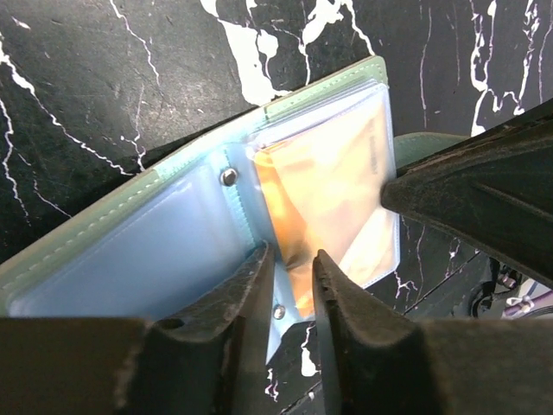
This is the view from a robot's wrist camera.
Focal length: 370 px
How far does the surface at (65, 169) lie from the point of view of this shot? Estimated at 10.1 cm.
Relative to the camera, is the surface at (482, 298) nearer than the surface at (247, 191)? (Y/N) N
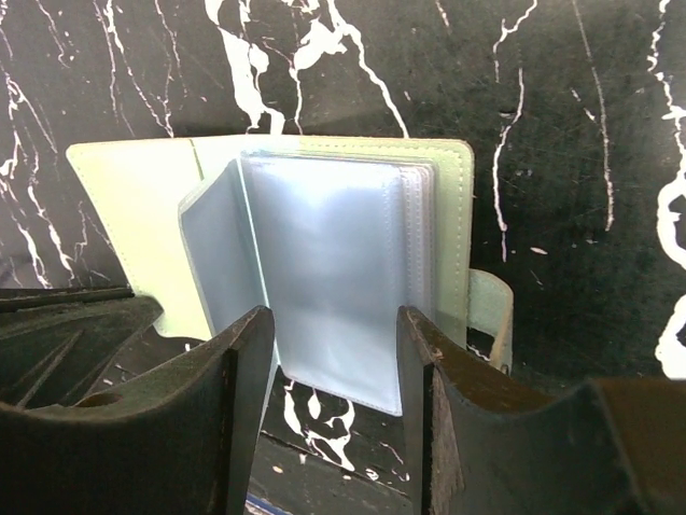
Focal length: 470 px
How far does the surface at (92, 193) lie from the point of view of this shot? Estimated at 19.6 cm.
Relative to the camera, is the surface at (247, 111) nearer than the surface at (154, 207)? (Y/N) Y
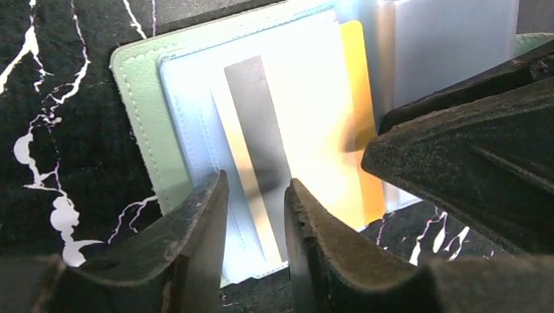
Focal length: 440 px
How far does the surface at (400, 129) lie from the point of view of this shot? Estimated at 14.3 cm.
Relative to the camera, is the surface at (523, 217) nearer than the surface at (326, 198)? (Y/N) Y
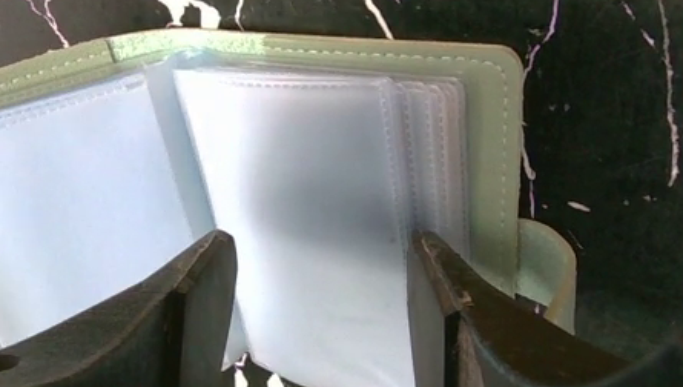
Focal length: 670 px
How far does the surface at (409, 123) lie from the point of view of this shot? Estimated at 13.3 cm.
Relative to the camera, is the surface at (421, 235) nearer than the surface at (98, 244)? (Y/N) Y
